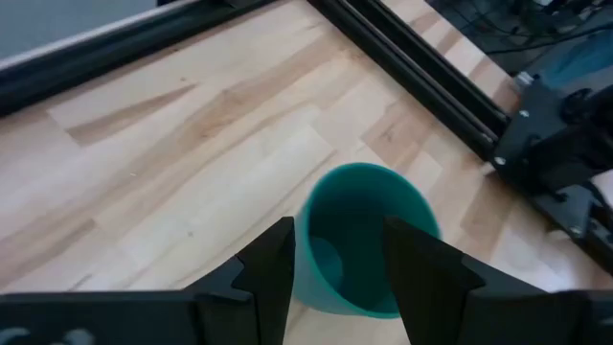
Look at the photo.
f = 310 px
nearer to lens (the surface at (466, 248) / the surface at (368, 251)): the surface at (368, 251)
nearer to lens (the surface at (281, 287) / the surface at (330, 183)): the surface at (281, 287)
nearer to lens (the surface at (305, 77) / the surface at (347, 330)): the surface at (347, 330)
